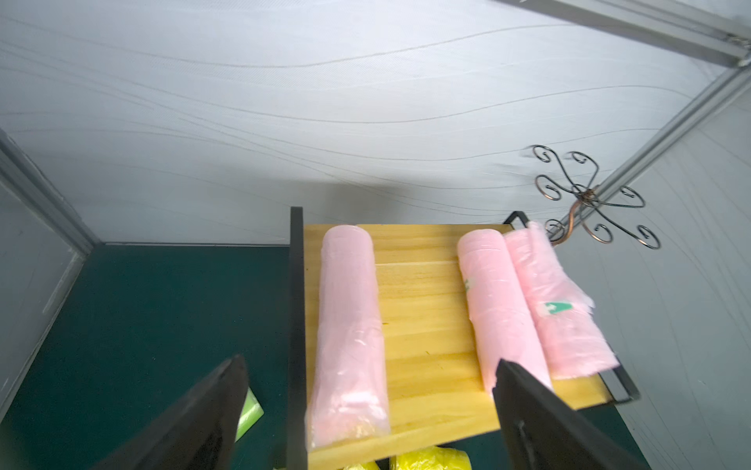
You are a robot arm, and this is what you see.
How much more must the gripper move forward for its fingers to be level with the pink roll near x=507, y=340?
9.0 centimeters
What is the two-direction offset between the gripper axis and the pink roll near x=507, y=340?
11.0 centimeters to the right and 8.5 centimeters down
